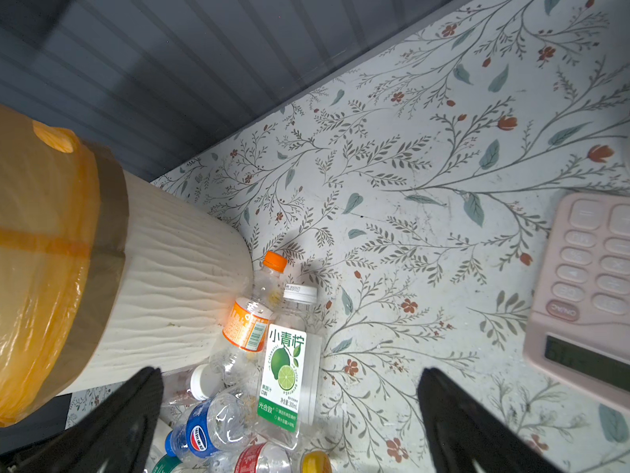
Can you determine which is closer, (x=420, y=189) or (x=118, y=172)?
(x=118, y=172)

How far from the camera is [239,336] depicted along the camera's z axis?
31.5 centimetres

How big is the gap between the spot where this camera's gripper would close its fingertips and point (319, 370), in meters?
0.246

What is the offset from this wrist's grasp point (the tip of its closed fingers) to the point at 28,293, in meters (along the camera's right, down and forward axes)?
(-0.189, -0.011, 0.072)

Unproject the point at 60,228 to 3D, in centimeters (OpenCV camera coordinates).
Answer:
(-19.3, -0.6, 18.4)

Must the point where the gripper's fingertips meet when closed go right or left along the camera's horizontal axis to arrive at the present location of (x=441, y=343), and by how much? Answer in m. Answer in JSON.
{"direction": "right", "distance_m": 0.130}

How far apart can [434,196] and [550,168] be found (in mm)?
95

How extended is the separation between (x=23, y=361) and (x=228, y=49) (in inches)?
16.66

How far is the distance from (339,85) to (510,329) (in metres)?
0.360

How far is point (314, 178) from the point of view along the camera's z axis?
39.2 cm

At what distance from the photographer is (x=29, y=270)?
6.52 inches

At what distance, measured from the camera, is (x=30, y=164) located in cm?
17.9

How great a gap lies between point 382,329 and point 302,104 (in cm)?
34.6

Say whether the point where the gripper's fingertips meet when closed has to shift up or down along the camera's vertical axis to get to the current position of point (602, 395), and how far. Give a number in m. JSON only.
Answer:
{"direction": "down", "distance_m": 0.044}

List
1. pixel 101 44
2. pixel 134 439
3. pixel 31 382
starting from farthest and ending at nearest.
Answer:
1. pixel 101 44
2. pixel 31 382
3. pixel 134 439

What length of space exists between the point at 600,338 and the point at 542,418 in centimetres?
7.4

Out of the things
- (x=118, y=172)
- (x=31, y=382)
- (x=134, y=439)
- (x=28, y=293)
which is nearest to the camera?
(x=134, y=439)

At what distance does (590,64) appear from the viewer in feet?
0.885

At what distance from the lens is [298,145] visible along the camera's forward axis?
42.2cm

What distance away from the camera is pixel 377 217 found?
331 millimetres

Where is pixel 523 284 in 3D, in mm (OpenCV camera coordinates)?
(182, 39, 254)

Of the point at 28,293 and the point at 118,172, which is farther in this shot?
the point at 118,172

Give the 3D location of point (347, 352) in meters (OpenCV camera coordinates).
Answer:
(0.034, 0.124, 0.309)

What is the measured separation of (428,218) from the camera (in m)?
0.303

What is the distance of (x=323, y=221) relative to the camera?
366 mm

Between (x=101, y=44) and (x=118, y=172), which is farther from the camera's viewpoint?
(x=101, y=44)

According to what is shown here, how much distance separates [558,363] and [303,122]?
39.0 centimetres
